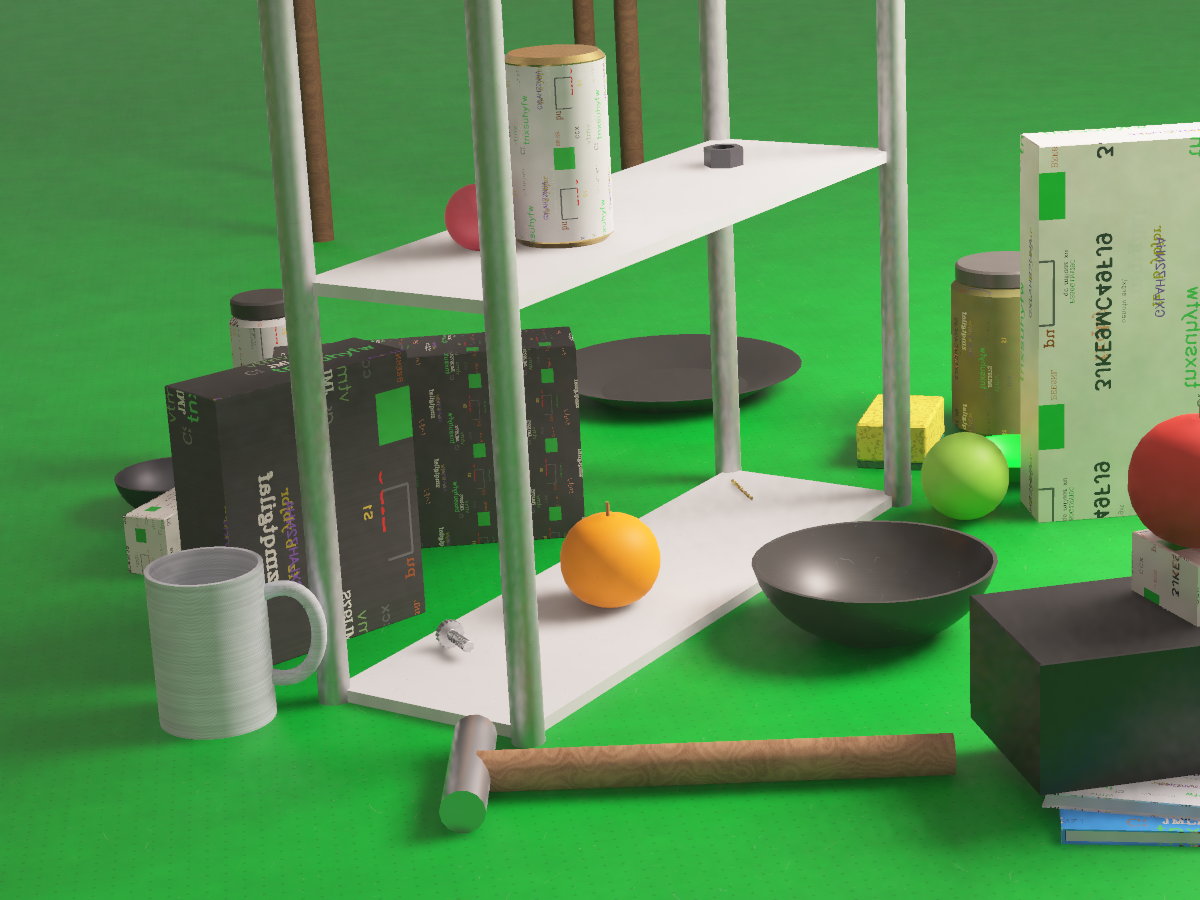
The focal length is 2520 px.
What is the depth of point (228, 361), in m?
2.492
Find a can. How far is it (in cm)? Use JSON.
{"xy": [559, 145], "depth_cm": 158.8}
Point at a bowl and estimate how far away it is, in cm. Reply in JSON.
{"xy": [874, 575], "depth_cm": 176.5}
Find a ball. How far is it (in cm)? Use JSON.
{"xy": [965, 476], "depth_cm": 188.3}
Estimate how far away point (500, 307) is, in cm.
146.8
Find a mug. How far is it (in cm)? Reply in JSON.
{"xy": [220, 641], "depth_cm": 157.0}
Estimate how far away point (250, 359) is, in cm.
208.3
